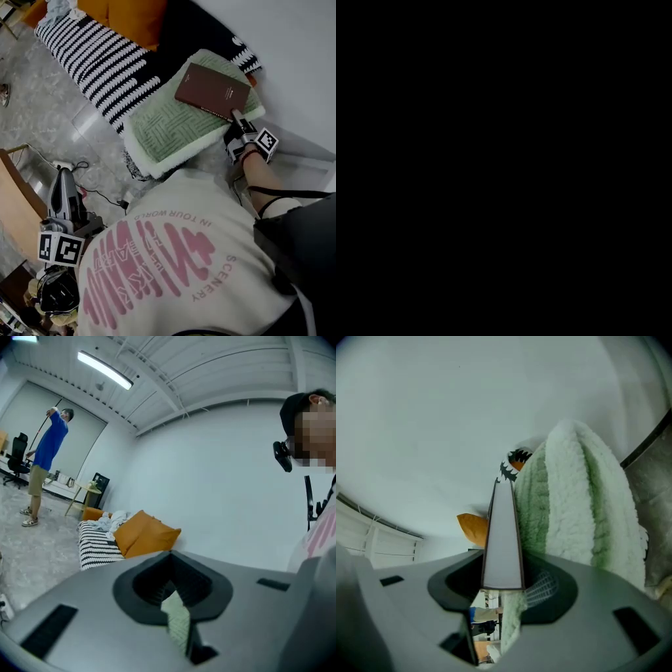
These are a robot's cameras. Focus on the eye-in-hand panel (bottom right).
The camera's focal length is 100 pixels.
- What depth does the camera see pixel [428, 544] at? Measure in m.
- ~2.512 m.
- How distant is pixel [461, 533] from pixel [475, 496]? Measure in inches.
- ~58.1 in.
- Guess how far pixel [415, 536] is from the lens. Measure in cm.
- ~218.8 cm.
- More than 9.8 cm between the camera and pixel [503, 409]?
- Yes.
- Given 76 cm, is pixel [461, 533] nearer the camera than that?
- No.
